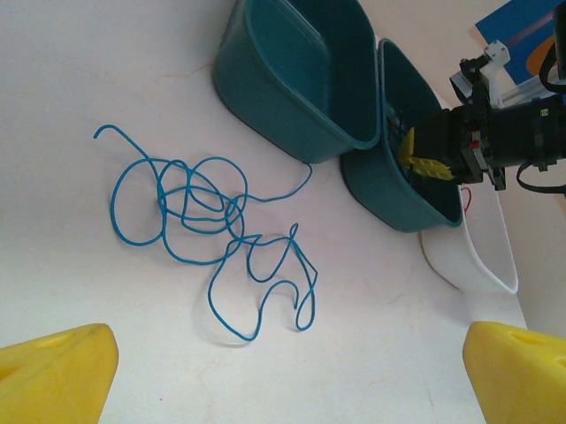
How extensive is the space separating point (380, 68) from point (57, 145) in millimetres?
333

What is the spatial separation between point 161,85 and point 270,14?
0.201m

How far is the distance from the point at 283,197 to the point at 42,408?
0.801 ft

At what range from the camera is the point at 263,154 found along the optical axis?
0.305m

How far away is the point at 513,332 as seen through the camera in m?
0.082

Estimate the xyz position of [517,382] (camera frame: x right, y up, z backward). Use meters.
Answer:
(0.050, -0.037, -0.073)

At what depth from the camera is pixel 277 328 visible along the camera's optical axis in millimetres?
251

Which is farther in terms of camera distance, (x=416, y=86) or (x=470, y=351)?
(x=416, y=86)

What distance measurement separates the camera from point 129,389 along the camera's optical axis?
175mm

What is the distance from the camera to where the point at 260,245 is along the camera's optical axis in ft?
0.876

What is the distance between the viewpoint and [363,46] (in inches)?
16.19

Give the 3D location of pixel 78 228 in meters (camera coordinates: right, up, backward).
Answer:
(-0.109, -0.009, -0.184)

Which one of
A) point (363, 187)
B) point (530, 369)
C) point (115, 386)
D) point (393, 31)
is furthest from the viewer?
point (393, 31)

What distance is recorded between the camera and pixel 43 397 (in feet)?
0.225

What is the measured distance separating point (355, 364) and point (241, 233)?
151 millimetres

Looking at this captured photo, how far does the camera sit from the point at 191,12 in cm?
30.3

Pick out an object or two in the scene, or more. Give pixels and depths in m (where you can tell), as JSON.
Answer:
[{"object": "blue cable", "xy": [233, 211]}, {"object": "table", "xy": [106, 53], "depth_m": 0.231}]

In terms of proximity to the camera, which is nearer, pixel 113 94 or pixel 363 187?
pixel 113 94
